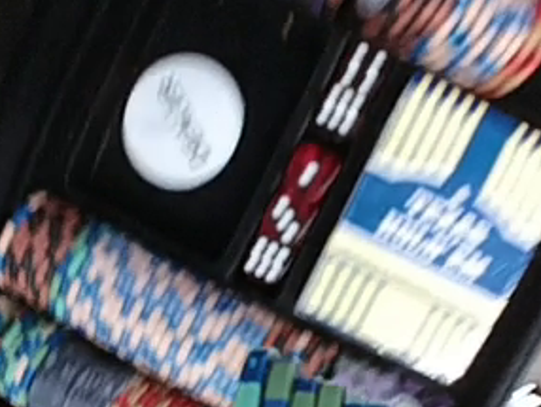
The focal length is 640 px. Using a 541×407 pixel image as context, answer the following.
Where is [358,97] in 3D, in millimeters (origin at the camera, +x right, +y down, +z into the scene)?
(30, -37, 216)

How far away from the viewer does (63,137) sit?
23.0 cm

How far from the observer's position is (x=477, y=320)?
0.696 feet

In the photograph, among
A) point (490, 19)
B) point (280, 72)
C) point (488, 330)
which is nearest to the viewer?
point (490, 19)

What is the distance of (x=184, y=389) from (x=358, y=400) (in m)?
0.147

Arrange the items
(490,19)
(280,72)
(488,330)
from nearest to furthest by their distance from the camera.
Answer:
(490,19) < (488,330) < (280,72)

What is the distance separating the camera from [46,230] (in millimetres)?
220

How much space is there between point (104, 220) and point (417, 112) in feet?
0.393

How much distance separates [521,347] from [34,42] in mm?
203

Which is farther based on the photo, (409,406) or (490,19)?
(409,406)

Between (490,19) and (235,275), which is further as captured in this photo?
(235,275)

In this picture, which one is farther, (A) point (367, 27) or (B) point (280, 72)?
(B) point (280, 72)

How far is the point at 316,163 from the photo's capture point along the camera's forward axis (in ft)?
0.729

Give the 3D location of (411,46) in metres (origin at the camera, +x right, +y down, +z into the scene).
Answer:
(0.046, -0.053, 0.206)

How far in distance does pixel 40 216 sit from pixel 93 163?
34 millimetres

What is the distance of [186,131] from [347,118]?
0.205ft

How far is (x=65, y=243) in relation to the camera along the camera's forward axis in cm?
21.8

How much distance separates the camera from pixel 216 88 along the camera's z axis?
0.237 metres

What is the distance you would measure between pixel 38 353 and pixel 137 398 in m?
0.041

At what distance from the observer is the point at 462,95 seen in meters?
0.204

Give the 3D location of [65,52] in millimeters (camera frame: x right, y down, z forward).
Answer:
(-76, -55, 221)

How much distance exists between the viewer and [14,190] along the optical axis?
0.739 feet

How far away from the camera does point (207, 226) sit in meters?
0.244
